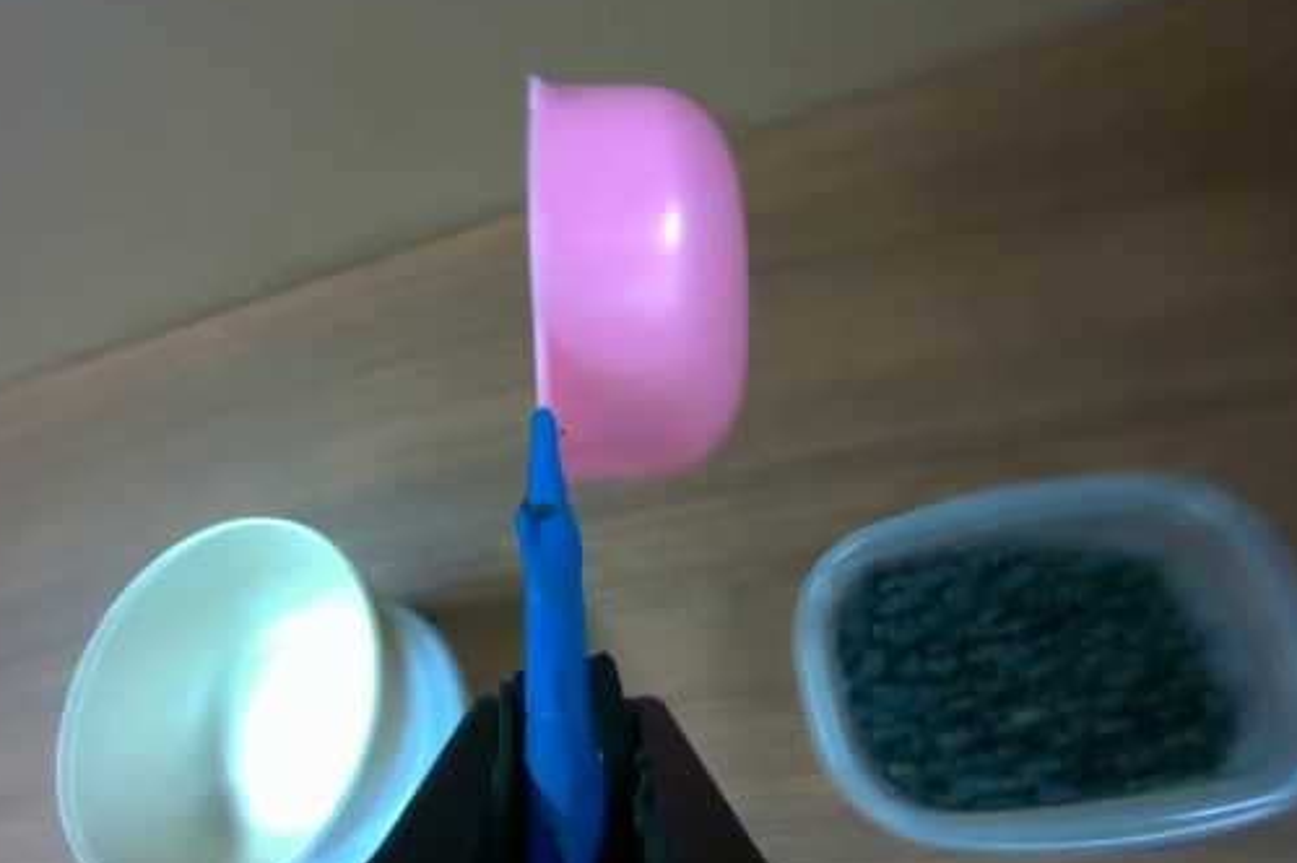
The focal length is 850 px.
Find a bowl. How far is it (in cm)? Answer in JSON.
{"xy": [1163, 518], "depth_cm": 30.7}
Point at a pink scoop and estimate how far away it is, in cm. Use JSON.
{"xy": [638, 201], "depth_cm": 13.3}
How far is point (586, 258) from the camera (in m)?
0.13
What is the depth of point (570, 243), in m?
0.13
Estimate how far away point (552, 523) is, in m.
0.09
